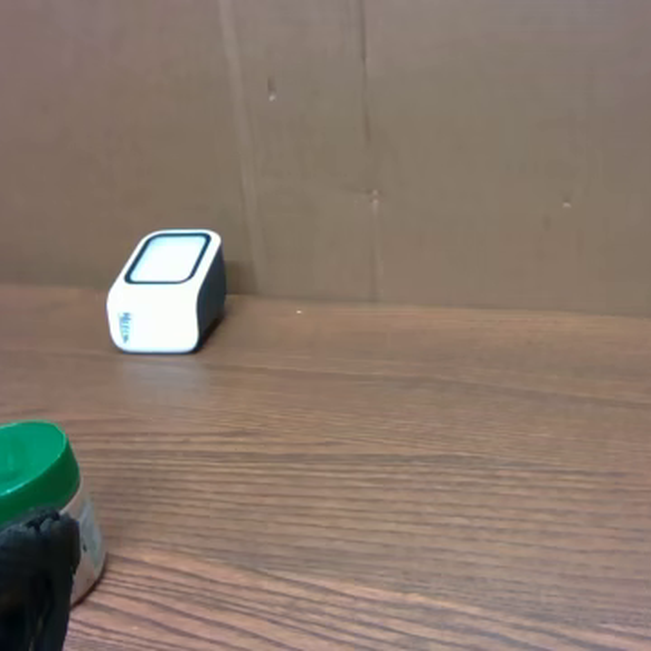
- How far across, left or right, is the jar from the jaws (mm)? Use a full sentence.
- Taken left-right from the claw, the jar is located 178 mm left.
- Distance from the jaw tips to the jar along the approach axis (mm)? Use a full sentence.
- The remaining forward travel before the fingers are even with the jar is 148 mm.
